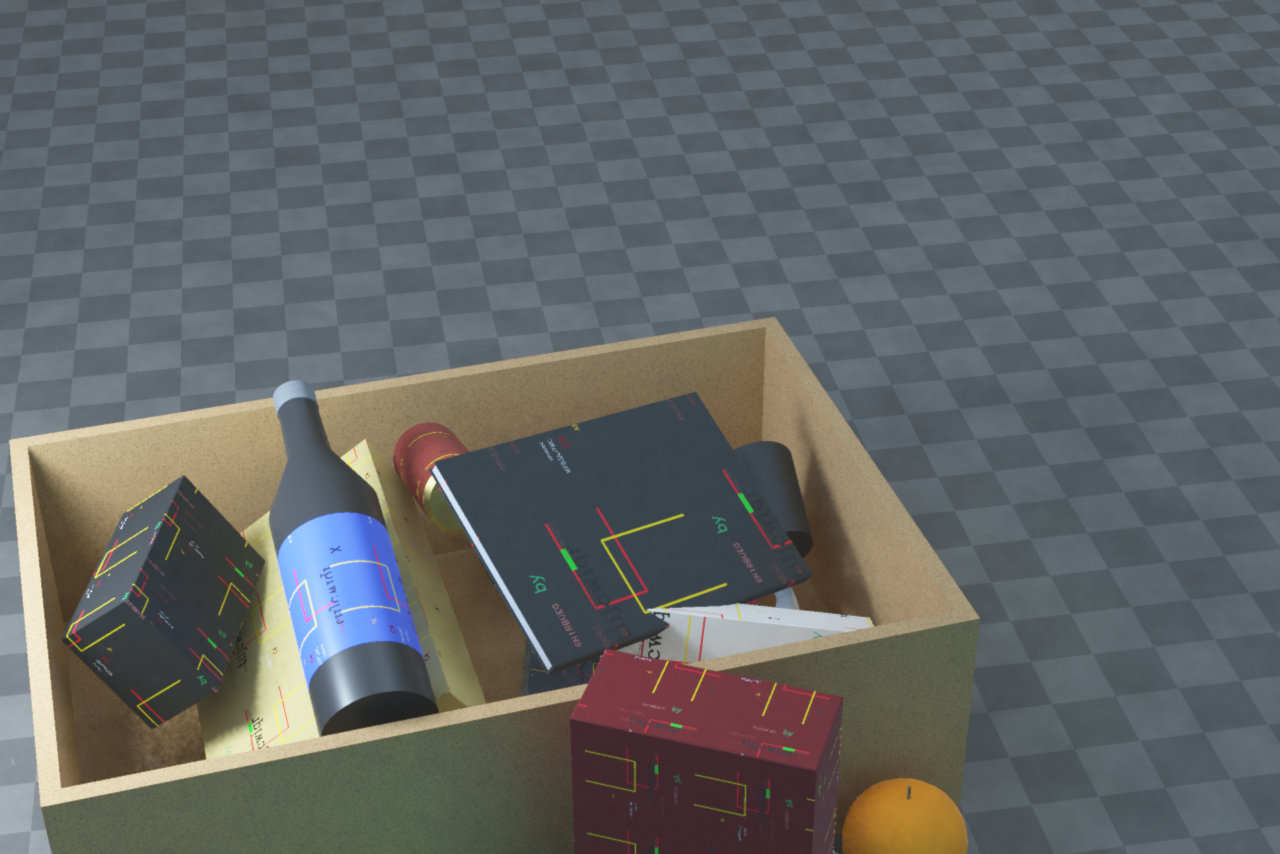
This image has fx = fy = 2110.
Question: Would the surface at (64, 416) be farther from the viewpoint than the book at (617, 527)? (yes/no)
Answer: Yes.

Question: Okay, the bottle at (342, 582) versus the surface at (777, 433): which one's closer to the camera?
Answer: The bottle at (342, 582).

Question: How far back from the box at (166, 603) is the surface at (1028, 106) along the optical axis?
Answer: Approximately 0.99m.

